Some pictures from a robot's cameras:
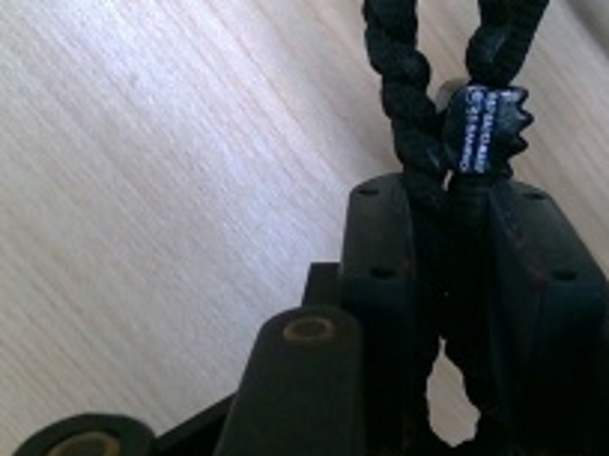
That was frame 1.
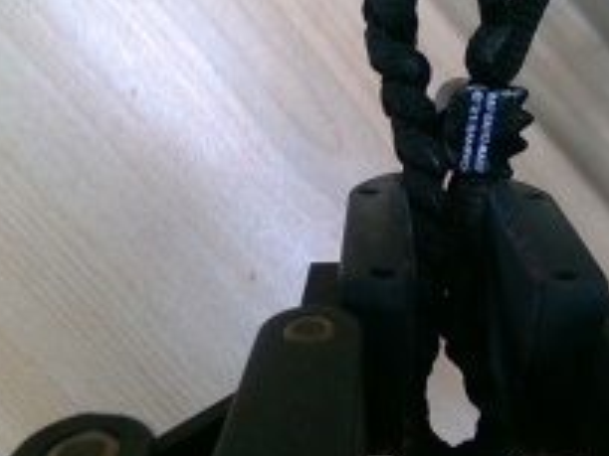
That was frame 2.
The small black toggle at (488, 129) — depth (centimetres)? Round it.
roughly 9 cm
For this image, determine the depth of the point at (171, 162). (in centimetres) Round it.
roughly 17 cm
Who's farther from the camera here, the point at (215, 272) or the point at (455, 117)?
the point at (215, 272)
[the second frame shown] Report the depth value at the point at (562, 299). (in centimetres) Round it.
roughly 7 cm
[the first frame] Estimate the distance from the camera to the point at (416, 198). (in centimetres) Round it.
roughly 9 cm
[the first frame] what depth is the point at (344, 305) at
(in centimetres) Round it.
roughly 8 cm
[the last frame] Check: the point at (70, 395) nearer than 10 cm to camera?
no
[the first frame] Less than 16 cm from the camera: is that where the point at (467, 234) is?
yes
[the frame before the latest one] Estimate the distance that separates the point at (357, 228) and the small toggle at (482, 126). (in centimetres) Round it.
roughly 2 cm
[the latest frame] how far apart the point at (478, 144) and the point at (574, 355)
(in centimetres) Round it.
roughly 3 cm
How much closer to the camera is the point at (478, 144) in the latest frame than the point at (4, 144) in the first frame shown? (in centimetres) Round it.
4 cm
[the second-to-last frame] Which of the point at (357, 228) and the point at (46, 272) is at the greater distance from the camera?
the point at (46, 272)
